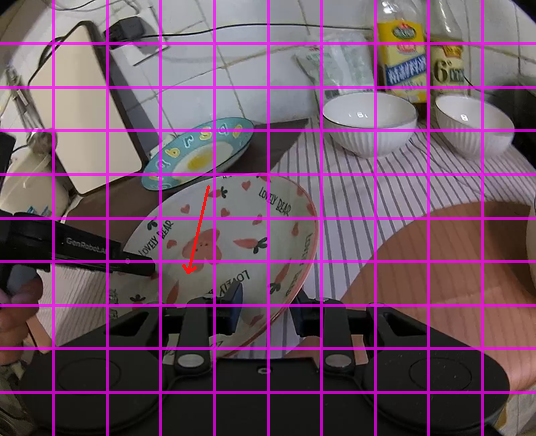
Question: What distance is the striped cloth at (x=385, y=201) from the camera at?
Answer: 23.1 cm

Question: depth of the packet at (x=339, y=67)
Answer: 30.8 cm

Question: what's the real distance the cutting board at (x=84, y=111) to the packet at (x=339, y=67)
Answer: 49.0 cm

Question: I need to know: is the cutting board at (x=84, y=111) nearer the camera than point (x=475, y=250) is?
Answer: no

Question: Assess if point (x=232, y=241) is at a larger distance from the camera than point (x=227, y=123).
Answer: no

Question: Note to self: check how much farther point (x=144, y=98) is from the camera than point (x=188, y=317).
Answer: 32.1 cm

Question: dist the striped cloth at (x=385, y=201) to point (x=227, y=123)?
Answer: 31.2 cm

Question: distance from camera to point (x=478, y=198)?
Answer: 19.5 cm

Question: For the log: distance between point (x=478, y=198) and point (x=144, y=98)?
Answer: 56.3 cm

